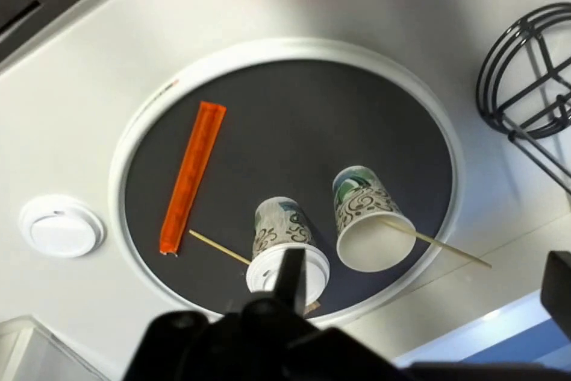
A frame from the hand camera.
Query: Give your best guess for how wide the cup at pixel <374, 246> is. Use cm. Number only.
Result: 7.5
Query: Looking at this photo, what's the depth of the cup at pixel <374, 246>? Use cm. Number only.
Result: 49.7
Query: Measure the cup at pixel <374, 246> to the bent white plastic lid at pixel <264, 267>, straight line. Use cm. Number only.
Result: 12.4
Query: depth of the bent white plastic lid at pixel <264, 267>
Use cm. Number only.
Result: 46.5
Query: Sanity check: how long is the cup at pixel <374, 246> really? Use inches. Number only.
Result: 4.9
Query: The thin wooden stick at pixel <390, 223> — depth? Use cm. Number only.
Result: 48.4
